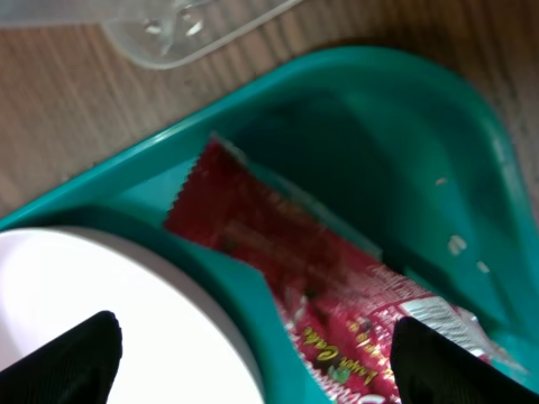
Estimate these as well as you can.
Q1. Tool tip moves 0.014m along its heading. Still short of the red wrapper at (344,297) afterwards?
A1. Yes.

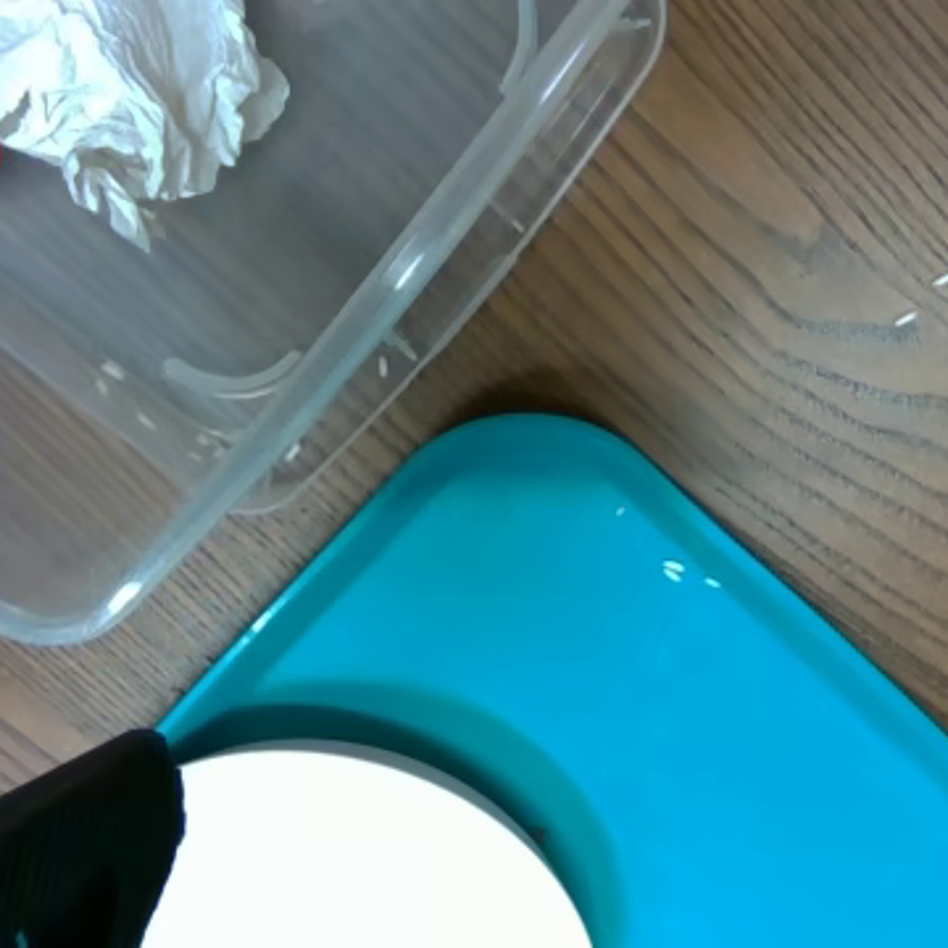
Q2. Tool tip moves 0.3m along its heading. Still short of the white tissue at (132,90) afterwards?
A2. No.

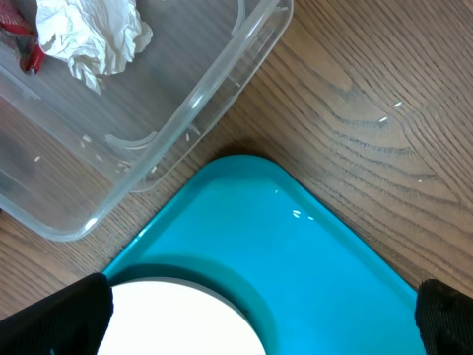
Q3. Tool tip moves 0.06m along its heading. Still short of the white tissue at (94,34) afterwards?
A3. Yes.

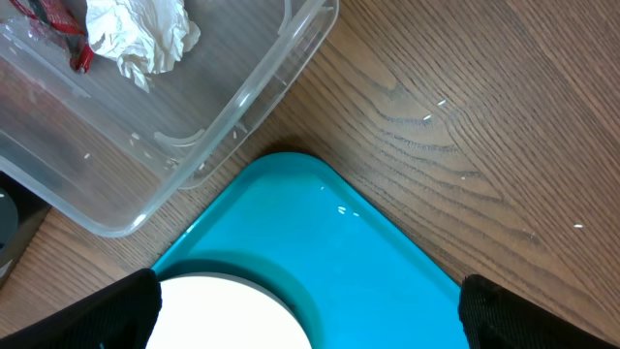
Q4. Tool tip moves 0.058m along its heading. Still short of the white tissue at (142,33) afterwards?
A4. Yes.

